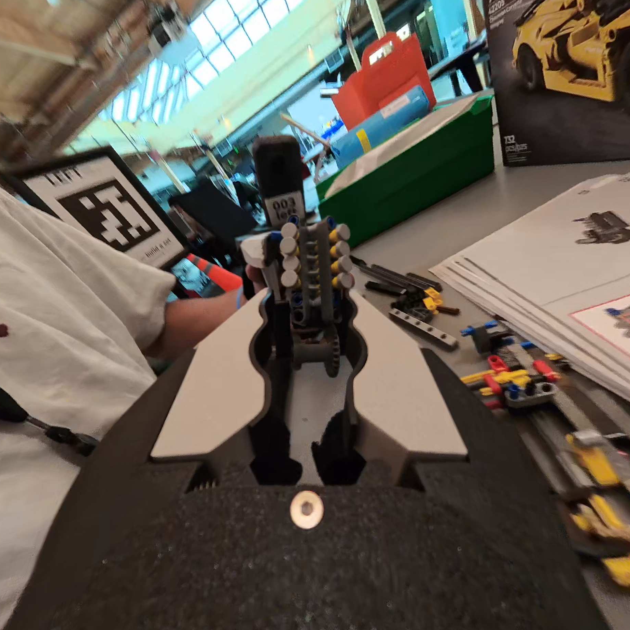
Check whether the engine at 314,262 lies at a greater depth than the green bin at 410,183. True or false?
false

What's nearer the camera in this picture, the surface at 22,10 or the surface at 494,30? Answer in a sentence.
The surface at 494,30 is closest.

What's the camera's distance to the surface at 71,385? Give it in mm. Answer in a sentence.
I'd estimate 282 millimeters.

